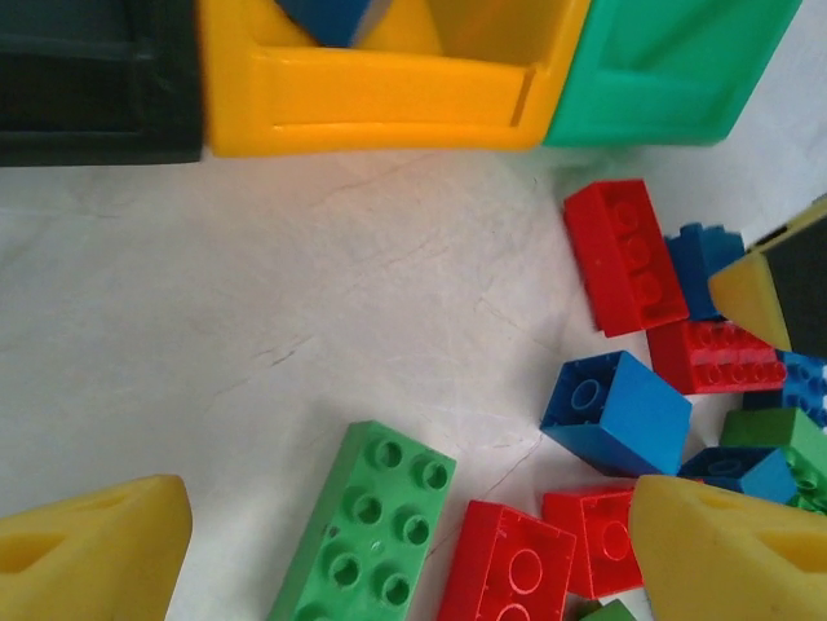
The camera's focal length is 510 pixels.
Question: What's the end-effector-frame vertical offset between the gripper's line and the long green lego near <368, 532>?
(a) up: 4cm
(b) down: 4cm
Answer: (b) down: 4cm

Question: How far ahead of the fingertips is the long green lego near <368, 532>, measured along the gripper's pointing direction (cm)? Round it.
Answer: 3cm

Question: For the next grasp on the long green lego near <368, 532>, shift left or shift right?
(a) right
(b) left
Answer: (b) left

